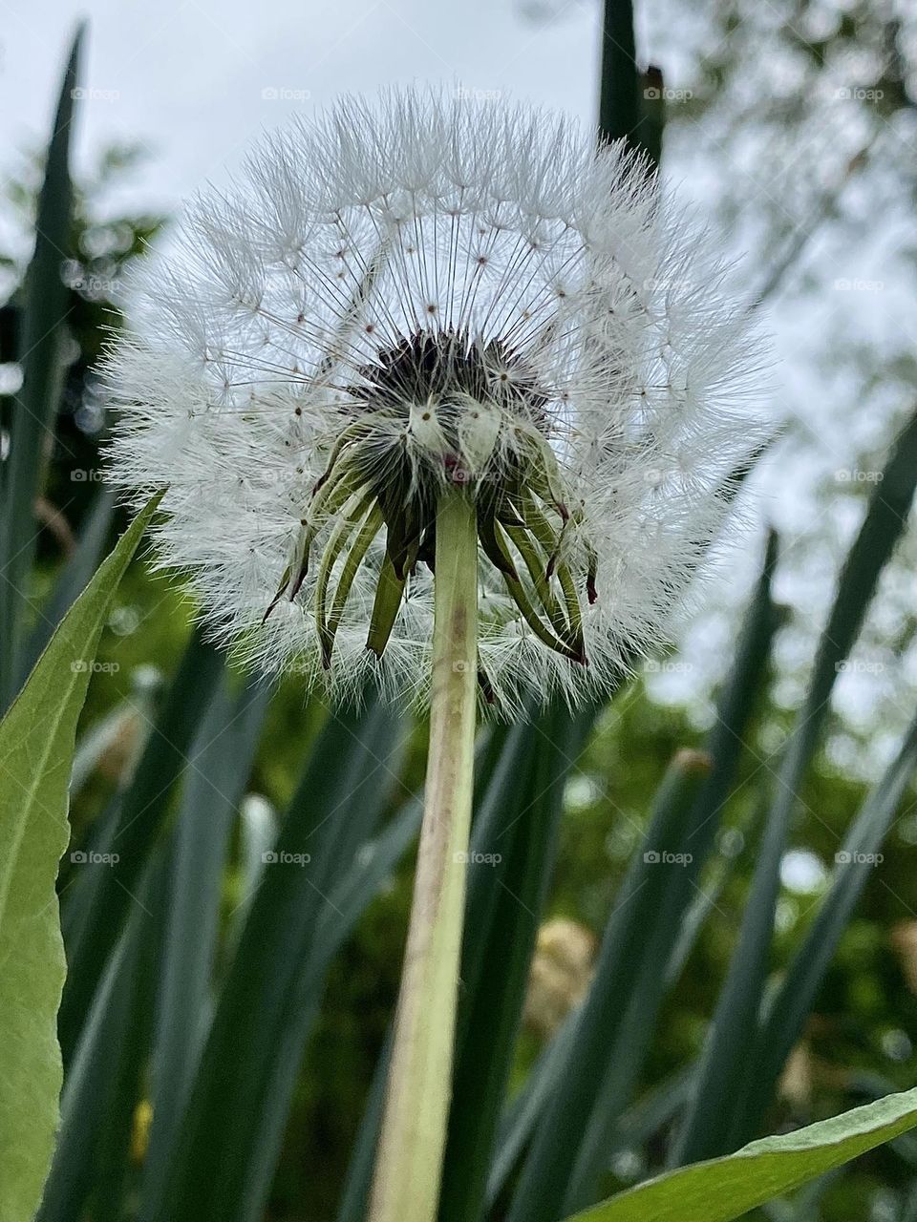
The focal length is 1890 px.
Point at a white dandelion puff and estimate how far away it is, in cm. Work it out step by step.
Position in the image: (431, 389)
Opposite edges: (108, 374), (758, 418)
Size in the image = sqrt((758 - 108)^2 + (418 - 374)^2) = 651 px
Real size ≈ 4.7 cm
Distance = focal length * real size / size in the image = 1890 * 4.7 / 651 = 13.6 cm
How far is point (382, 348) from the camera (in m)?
0.135
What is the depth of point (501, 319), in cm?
13.6
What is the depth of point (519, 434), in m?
0.128
